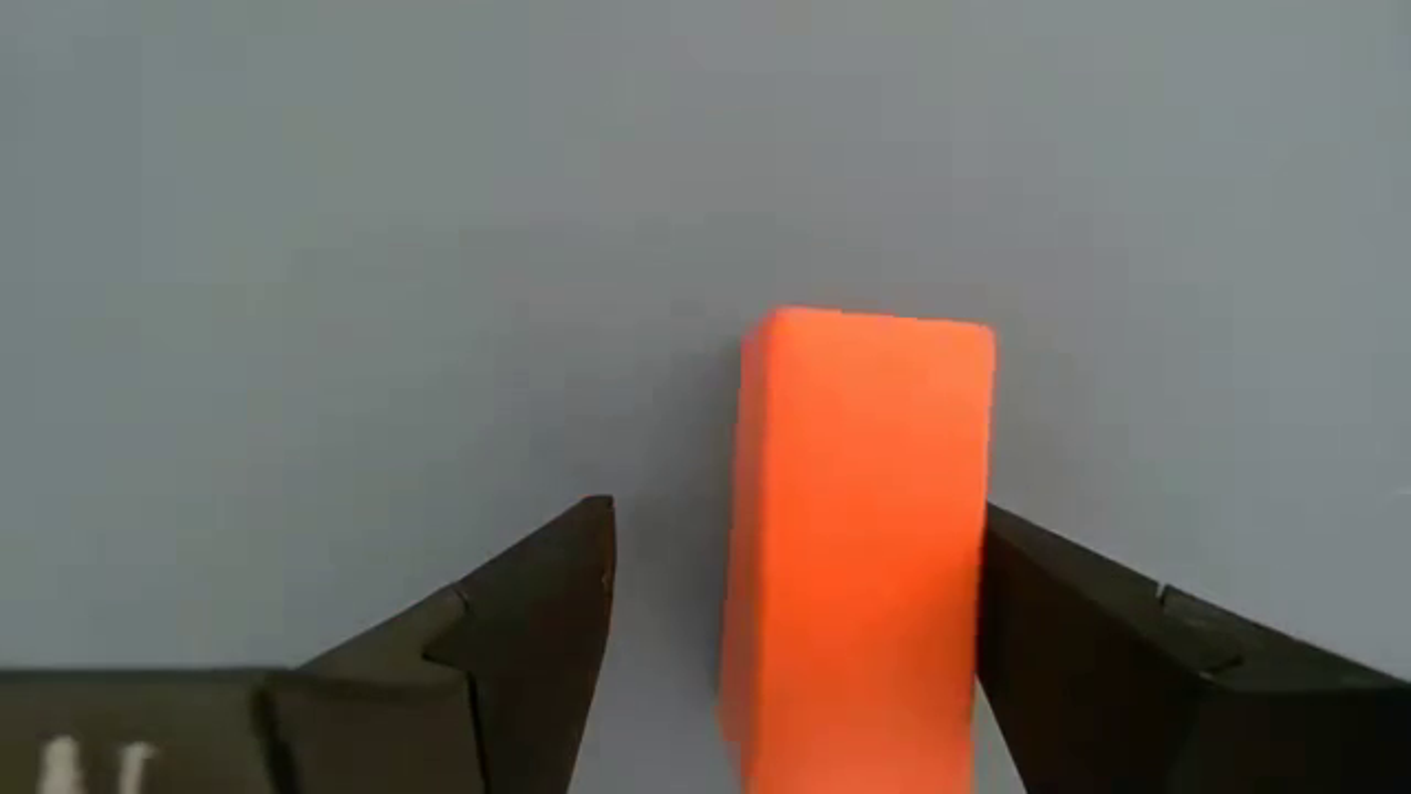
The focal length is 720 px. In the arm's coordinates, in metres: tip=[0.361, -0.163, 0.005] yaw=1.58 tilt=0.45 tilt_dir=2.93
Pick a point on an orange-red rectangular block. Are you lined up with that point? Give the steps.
Orange-red rectangular block: at (863, 530)
Going straight down, the gripper lands at: (775, 523)
Error right in the picture ~ 0.006 m
Error up in the picture ~ 0.001 m
Picture right, in the arm's axes = (cos(yaw), sin(yaw)) = (cos(1.58), sin(1.58)) = (-0.009, 1.000)
Picture up, in the arm's axes = (-sin(yaw), cos(yaw)) = (-1.000, -0.009)
Move = error right * picture right + error up * picture up = 0.006 * (-0.009, 1.000) + 0.001 * (-1.000, -0.009) = (-0.001, 0.006) m
Target = tip + move = (0.361, -0.163) + (-0.001, 0.006) = (0.360, -0.157) m
Distance to move = sqrt((-0.001)**2 + 0.006**2) = 0.006 m
Lined up (within 0.02 m)? 0.006 < 0.02, so yes
